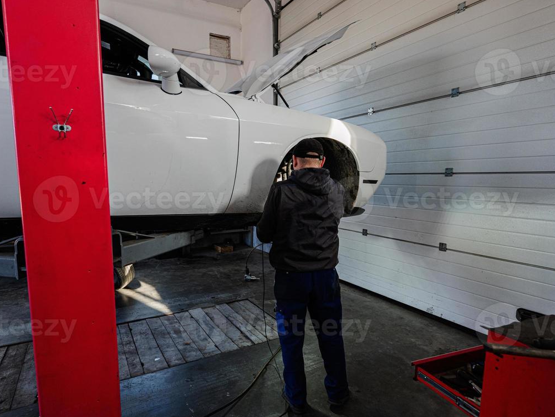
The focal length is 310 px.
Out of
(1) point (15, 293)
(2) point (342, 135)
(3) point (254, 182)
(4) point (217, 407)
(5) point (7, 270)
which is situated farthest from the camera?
(1) point (15, 293)

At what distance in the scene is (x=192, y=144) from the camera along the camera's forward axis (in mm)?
1868

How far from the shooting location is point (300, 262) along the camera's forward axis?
1762mm

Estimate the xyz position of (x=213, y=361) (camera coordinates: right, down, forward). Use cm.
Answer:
(-46, 107, 211)

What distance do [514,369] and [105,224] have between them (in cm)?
136

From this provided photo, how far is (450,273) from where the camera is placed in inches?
120

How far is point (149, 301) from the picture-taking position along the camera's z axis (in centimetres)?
311

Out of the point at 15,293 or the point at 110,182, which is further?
the point at 15,293

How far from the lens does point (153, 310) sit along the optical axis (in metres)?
2.88

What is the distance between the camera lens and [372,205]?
148 inches

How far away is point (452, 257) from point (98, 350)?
299 cm

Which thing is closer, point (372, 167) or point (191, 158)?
point (191, 158)

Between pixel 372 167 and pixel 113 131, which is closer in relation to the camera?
pixel 113 131

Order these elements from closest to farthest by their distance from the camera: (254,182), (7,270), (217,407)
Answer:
(7,270) < (217,407) < (254,182)

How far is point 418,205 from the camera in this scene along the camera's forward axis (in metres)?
3.32

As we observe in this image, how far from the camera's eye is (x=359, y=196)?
2.85 m

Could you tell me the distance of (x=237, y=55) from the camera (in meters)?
6.34

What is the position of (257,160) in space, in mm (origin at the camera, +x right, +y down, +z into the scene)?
(-157, -334, 2189)

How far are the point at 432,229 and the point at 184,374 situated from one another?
2584 mm

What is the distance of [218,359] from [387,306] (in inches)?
79.3

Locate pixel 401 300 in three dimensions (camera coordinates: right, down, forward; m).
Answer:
(1.28, 0.97, 3.44)

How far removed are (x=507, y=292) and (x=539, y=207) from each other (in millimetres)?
705

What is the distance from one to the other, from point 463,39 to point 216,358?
3346 mm
